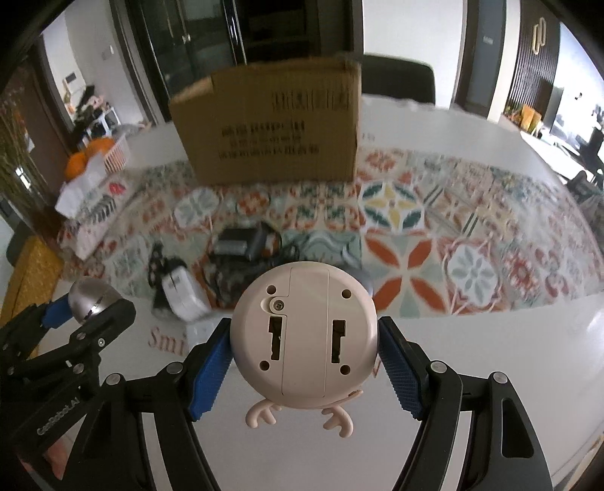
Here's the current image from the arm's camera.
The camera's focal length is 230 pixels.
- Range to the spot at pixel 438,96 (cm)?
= 104.4
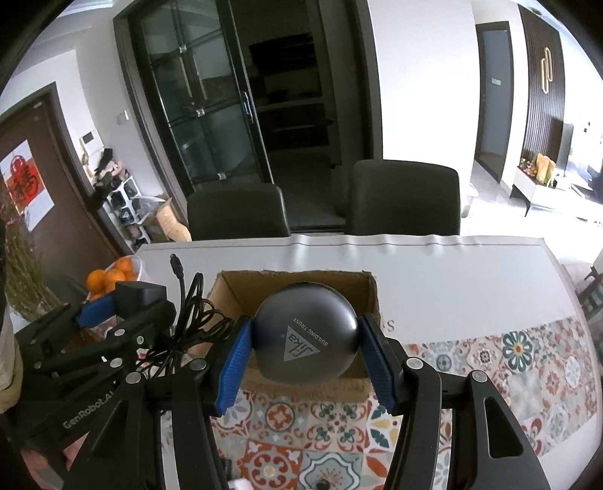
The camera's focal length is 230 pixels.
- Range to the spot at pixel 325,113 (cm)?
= 127.5
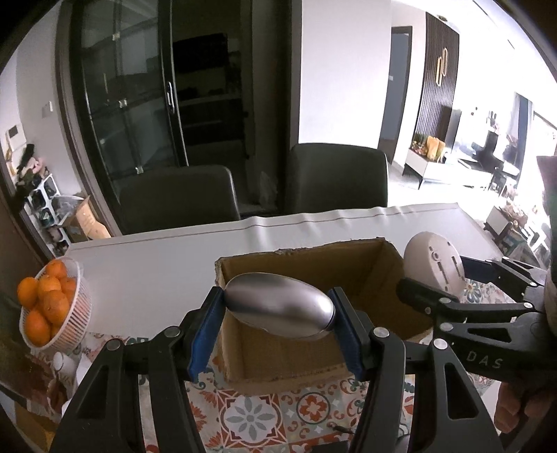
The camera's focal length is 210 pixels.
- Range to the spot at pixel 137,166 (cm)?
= 123.1
